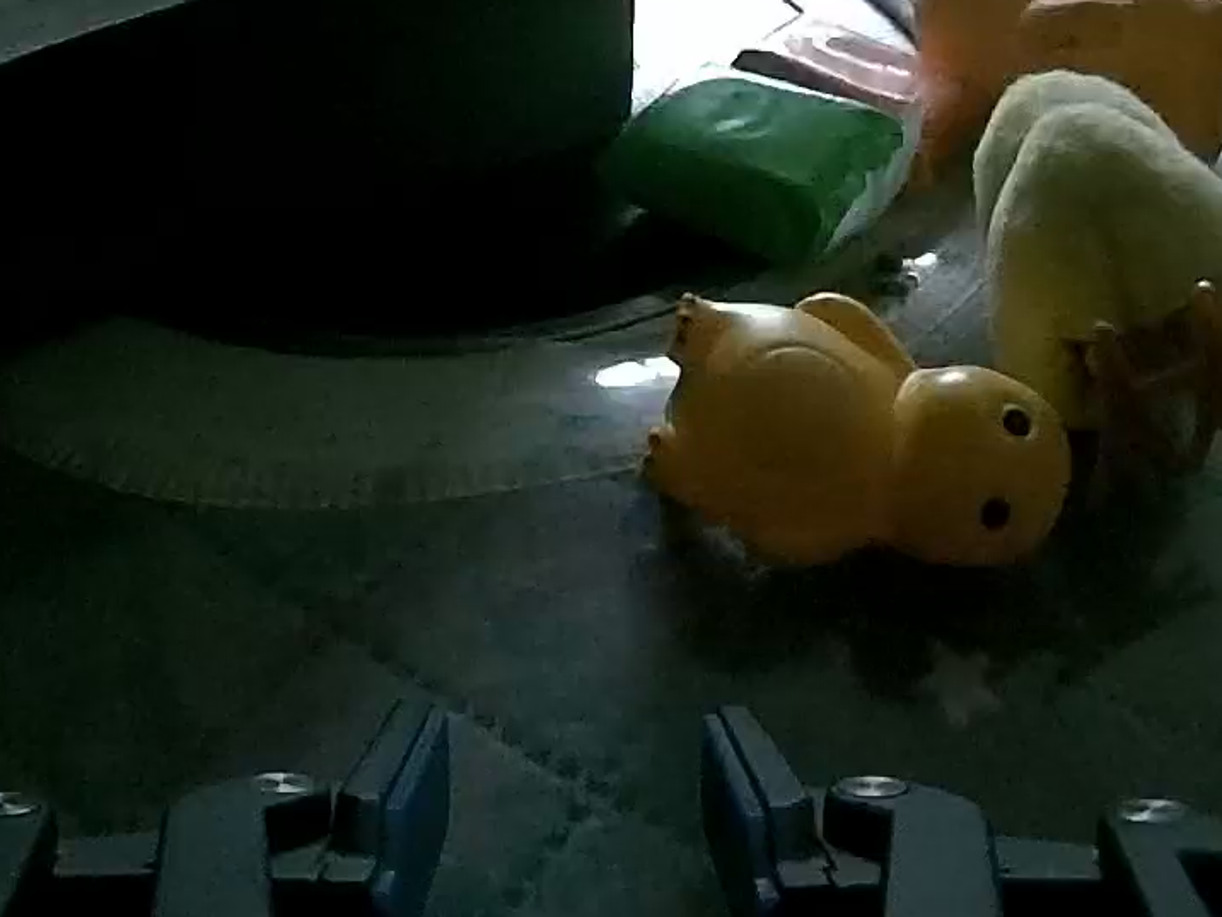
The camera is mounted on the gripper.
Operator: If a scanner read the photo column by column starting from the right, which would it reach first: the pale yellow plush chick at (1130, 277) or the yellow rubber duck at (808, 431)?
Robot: the pale yellow plush chick
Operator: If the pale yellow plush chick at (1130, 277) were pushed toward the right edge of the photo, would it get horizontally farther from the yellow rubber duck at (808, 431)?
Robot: yes
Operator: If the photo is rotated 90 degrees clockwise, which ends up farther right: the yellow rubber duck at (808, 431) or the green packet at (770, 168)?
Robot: the green packet
